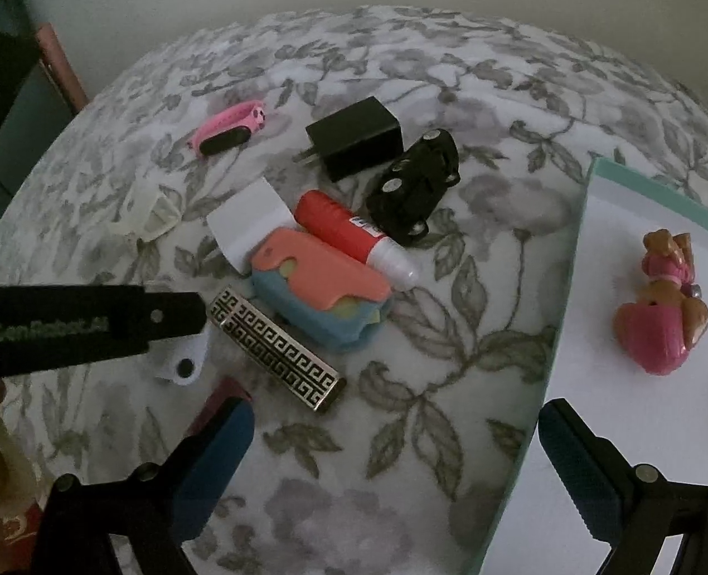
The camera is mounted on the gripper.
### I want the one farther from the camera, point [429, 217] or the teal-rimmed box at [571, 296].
point [429, 217]

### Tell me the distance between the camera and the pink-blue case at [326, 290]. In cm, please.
15.6 cm

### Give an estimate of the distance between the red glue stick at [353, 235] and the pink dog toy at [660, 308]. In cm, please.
14.7 cm

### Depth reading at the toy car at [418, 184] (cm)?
16.9 cm

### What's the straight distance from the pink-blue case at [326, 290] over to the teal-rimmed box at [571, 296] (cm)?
12.1 cm

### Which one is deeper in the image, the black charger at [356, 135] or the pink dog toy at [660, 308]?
the black charger

